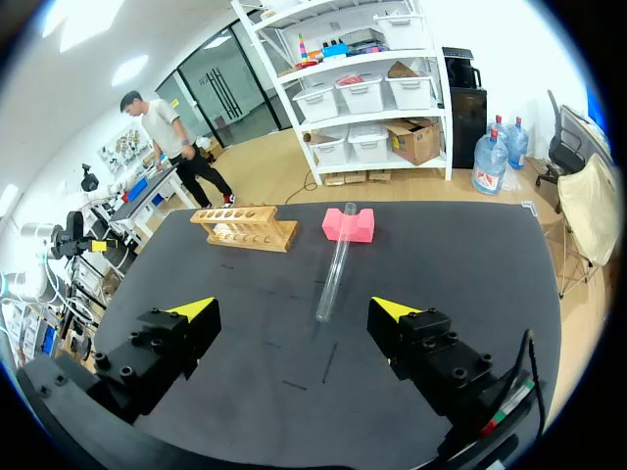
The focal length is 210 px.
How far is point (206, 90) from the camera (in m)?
3.205
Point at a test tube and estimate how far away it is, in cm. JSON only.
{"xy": [327, 299], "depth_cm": 28.6}
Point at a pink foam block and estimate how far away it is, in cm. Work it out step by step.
Position in the image: (360, 222)
Edge pixels: (322, 225), (373, 225)
Size in the image = 373 - 322 = 51 px
Actual size ≈ 8.3 cm
Distance from the camera = focal length * actual size / size in the image = 210 * 8.3 / 51 = 34.2 cm
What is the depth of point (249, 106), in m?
3.306
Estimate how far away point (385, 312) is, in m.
0.086
